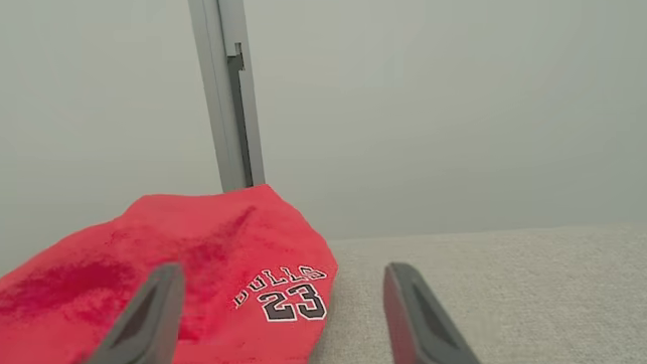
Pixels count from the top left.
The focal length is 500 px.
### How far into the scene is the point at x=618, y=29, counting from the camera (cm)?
67.1cm

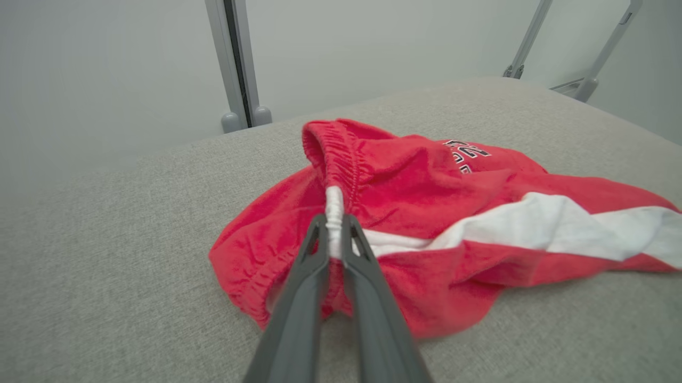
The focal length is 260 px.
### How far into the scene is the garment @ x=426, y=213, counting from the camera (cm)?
12.7cm

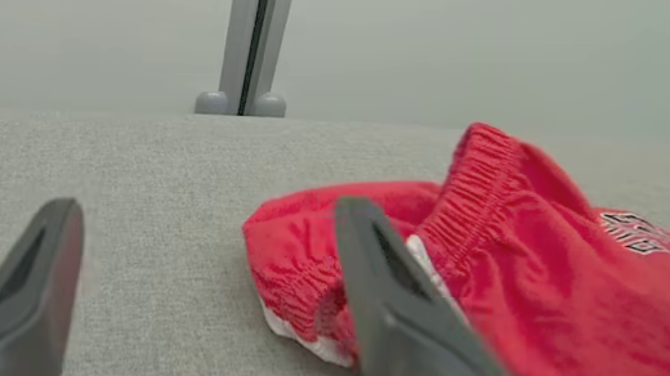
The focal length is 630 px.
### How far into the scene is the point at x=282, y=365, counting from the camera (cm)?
24.1cm

